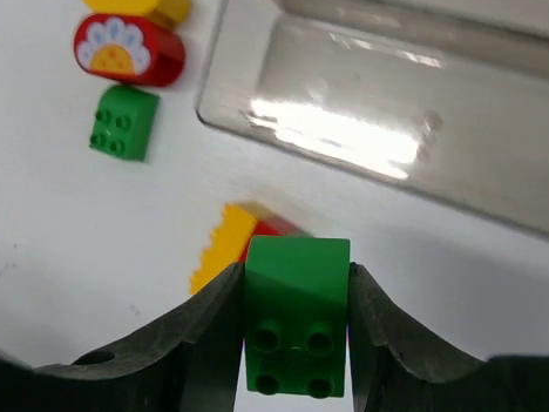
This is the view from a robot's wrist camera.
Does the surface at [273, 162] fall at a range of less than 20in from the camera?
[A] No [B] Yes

[B]

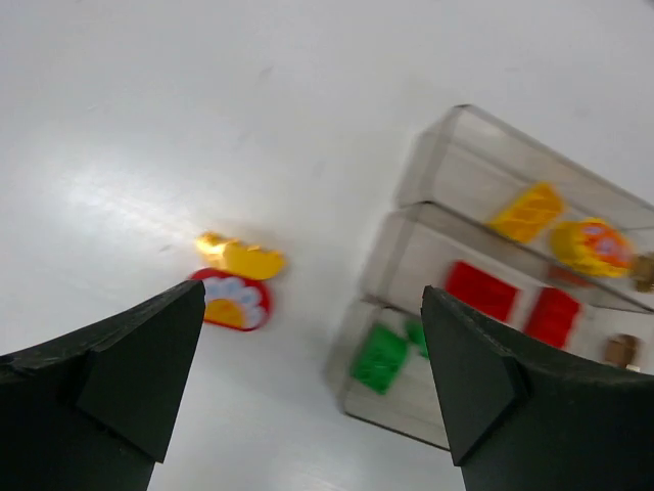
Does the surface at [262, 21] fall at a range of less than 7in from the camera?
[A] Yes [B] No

[B]

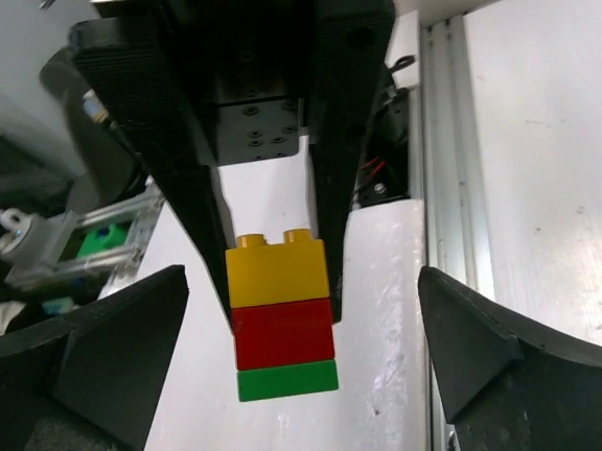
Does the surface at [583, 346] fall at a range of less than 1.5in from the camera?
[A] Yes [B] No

[B]

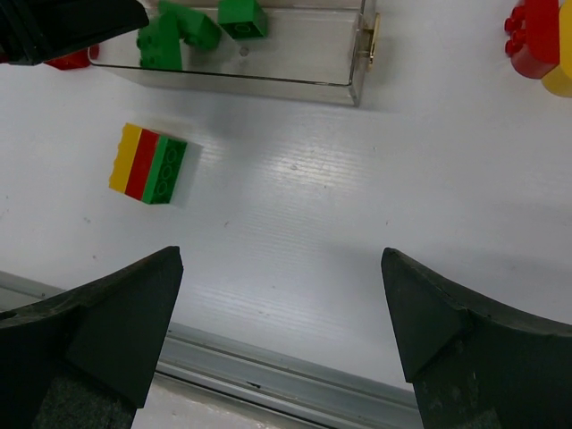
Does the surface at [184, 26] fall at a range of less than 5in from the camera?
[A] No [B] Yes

[A]

